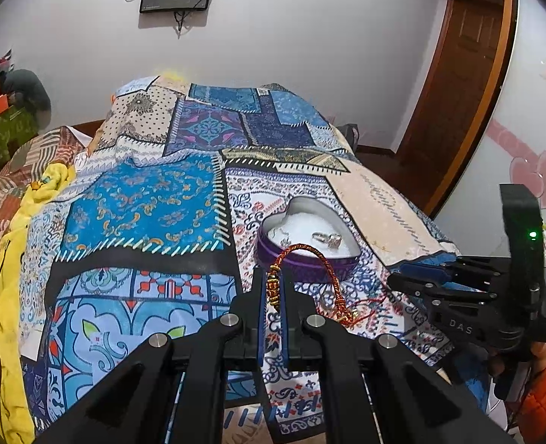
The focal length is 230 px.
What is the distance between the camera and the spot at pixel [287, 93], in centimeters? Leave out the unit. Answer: 78.1
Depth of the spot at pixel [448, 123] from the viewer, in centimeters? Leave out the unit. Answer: 136.4
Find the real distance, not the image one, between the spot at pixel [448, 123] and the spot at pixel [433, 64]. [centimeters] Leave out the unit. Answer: 61.3
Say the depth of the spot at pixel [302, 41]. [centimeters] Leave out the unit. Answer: 118.2
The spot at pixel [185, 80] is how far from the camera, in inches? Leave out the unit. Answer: 46.4
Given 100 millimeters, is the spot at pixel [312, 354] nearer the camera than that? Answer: yes
